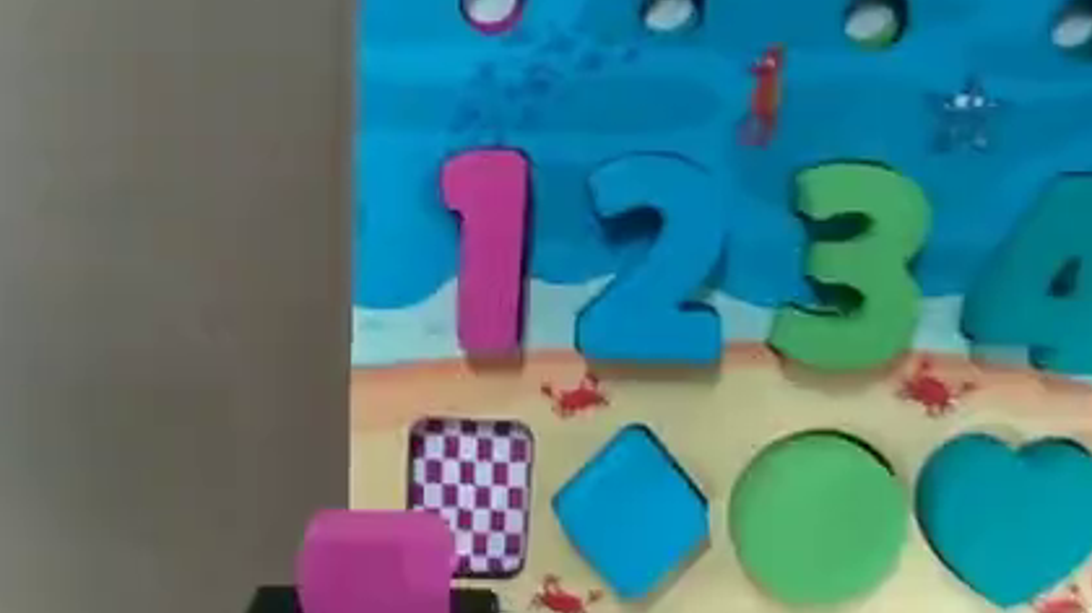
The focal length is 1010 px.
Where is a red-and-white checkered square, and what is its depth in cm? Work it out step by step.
Pixel: (471, 463)
Edges: (409, 497), (529, 497)
Size in the image = 529 - 409 = 120 px
True size ~ 2.2 cm
Distance from the camera = focal length * true size / size in the image = 1010 * 2.2 / 120 = 18.5 cm
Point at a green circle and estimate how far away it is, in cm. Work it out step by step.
Pixel: (820, 510)
Edges: (731, 518), (908, 518)
Size in the image = 908 - 731 = 177 px
True size ~ 3.3 cm
Distance from the camera = focal length * true size / size in the image = 1010 * 3.3 / 177 = 18.8 cm
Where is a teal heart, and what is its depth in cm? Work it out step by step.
Pixel: (1010, 515)
Edges: (950, 567), (1075, 442)
Size in the image = sqrt((1075 - 950)**2 + (567 - 442)**2) = 177 px
True size ~ 3.2 cm
Distance from the camera = focal length * true size / size in the image = 1010 * 3.2 / 177 = 18.3 cm
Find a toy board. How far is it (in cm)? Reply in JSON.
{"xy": [807, 40], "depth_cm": 17.0}
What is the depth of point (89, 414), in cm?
20.5
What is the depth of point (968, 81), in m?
0.171
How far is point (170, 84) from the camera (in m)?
0.191
